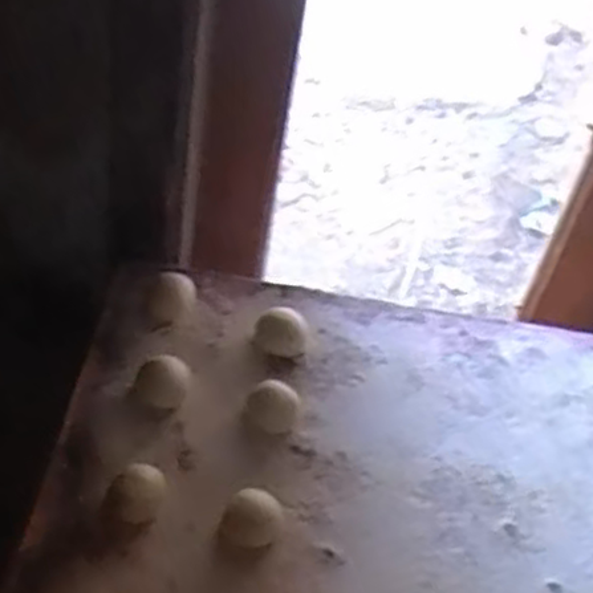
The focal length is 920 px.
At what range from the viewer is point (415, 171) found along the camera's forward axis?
2.540 m

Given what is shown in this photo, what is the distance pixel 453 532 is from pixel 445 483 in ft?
0.104

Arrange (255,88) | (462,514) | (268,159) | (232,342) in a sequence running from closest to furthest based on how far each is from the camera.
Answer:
(462,514), (232,342), (255,88), (268,159)

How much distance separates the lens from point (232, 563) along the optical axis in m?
0.498

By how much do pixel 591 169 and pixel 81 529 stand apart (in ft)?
1.443

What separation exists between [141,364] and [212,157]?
210 millimetres

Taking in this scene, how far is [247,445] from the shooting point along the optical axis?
55.0 cm

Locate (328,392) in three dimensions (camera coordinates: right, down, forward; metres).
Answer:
(0.019, 0.061, 0.594)

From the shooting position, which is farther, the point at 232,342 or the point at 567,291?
the point at 567,291

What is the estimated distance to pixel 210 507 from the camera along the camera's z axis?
515 millimetres

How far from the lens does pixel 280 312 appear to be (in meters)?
0.619

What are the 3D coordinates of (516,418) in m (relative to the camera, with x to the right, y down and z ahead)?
(0.136, 0.077, 0.602)

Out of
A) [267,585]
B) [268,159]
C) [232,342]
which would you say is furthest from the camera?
[268,159]

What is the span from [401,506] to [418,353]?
0.119 metres

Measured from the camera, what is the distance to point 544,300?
79.6cm

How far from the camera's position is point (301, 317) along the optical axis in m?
0.620

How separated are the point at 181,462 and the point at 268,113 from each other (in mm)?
294

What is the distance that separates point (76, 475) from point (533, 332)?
32.7 cm

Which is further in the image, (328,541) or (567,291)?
(567,291)

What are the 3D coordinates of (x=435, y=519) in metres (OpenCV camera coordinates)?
(0.077, 0.127, 0.538)

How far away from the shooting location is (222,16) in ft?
2.011

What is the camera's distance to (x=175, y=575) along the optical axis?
48.8 centimetres
